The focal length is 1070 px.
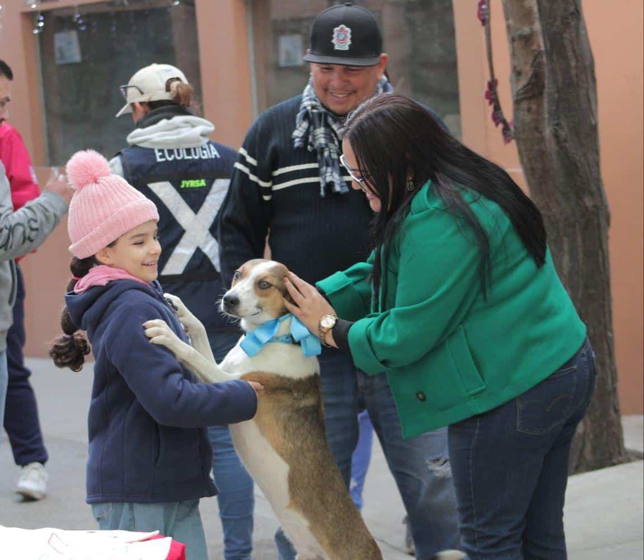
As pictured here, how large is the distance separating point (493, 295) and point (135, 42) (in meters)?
6.71

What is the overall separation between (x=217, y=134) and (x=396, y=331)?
5.74 metres

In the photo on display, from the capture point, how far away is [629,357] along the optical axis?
7.19 meters

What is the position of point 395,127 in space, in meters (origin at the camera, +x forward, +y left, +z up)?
(3.01, -0.21, 0.43)

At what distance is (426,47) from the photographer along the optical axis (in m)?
7.67

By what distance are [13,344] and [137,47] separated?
13.5 feet

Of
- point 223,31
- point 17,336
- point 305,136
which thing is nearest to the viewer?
point 305,136

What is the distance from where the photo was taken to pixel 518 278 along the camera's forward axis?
2.97m

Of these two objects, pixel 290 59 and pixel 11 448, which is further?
pixel 290 59

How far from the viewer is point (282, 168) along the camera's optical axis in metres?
4.02

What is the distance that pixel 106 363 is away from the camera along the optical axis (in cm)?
299

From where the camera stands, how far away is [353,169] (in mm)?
3078

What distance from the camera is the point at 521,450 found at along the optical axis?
3.02 metres

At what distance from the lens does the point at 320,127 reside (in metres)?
3.97

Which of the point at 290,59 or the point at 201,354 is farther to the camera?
the point at 290,59

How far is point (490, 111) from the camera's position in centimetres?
724

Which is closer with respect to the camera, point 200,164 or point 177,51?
point 200,164

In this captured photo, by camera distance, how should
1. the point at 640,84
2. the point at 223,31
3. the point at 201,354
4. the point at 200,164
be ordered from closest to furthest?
the point at 201,354
the point at 200,164
the point at 640,84
the point at 223,31

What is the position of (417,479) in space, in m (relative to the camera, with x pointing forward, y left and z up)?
(3.87, -0.34, -0.72)

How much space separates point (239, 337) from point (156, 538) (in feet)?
7.55

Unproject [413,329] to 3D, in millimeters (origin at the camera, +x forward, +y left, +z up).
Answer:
(2916, -249, -134)

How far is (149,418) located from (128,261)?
1.48 ft

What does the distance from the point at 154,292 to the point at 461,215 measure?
0.92 meters
